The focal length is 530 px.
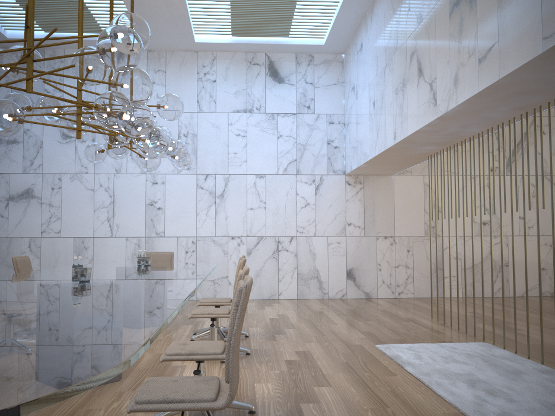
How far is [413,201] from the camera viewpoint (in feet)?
35.3

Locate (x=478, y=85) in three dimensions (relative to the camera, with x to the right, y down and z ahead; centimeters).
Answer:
(181, -110, 474)

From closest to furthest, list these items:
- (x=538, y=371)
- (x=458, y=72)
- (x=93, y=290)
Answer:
(x=93, y=290), (x=538, y=371), (x=458, y=72)

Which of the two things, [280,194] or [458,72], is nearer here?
[458,72]

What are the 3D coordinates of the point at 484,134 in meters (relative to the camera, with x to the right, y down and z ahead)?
(2.61, -0.92, 6.65)

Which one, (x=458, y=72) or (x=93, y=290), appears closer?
(x=93, y=290)

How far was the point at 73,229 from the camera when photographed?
10.3 meters

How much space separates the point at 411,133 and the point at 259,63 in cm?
504

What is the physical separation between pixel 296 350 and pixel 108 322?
3.66 meters

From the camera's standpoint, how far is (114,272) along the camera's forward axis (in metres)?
5.80

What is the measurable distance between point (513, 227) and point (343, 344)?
2234 millimetres

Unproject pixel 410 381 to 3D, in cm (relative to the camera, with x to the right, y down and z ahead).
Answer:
(111, 145, 439)

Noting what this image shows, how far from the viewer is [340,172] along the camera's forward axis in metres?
10.7

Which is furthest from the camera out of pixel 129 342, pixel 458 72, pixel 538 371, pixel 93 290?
pixel 458 72

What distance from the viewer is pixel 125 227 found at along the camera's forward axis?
10.3m

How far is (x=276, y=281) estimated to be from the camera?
10469 mm

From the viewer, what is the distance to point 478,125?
20.1ft

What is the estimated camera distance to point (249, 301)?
10.2 meters

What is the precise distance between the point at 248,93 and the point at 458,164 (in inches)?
200

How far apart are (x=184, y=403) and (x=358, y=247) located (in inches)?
334

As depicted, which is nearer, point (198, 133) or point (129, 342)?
point (129, 342)

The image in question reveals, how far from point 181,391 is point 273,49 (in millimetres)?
9010

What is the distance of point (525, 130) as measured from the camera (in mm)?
11029
